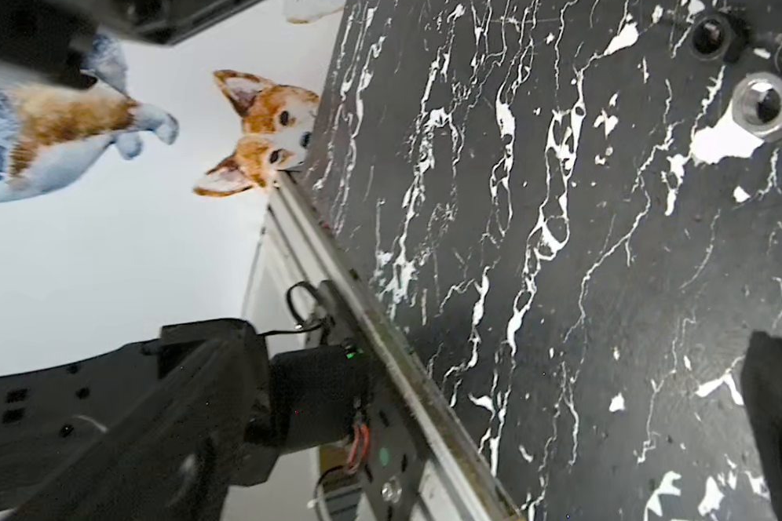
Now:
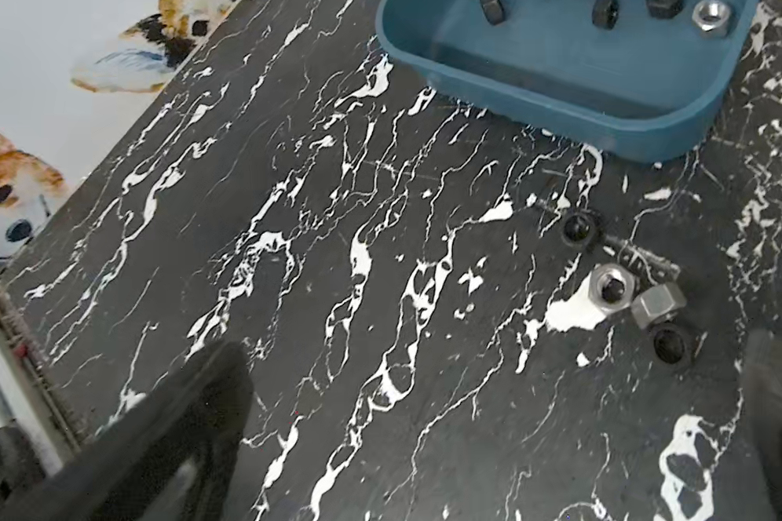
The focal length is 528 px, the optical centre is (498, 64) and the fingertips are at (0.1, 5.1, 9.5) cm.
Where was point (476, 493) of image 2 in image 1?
[643, 337]
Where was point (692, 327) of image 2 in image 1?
out of view
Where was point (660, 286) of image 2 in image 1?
out of view
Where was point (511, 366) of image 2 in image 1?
[660, 208]
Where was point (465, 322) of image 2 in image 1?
[606, 168]
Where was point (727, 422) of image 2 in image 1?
out of view
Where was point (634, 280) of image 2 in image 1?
out of view
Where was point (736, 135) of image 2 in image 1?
out of view
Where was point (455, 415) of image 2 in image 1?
[611, 262]
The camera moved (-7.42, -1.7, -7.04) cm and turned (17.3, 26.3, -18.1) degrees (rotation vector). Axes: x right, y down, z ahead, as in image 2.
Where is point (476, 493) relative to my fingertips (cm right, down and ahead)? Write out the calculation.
Same point in image 1: (643, 337)
Lens distortion: small
With the camera's turn undone = (643, 337) rotated by (-17.3, -26.3, 18.1) degrees = (254, 595)
Shift in x = 254 − 476 = -222 px
Pixels from centre = 254 − 498 = -244 px
Depth = (focal length × move right − pixels from centre × move ahead) / shift = (528 × (-7.42) − (-244) × (-7.04)) / (-222) = (-3917.76 − 1717.76) / (-222) = -5635.52 / (-222) = 25.4 cm
Right of the camera ≈ -1.0 cm
Down from the camera ≈ 19.3 cm
From the fingertips = (right, down, depth) − fingertips = (-1.0, 19.3, 25.4) − (0.1, 5.1, 9.5) = (-1.1, 14.2, 15.9) cm
Between the fingers? no
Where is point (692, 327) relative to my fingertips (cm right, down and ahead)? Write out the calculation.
Same point in image 1: out of view, so can't triangulate
Depth by eye ≈ 27.1 cm
Right of the camera ≈ 10.0 cm
Down from the camera ≈ 12.6 cm
From the fingertips = (right, down, depth) − fingertips = (10.0, 12.6, 27.1) − (0.1, 5.1, 9.5) = (9.9, 7.5, 17.6) cm
Between the fingers? no
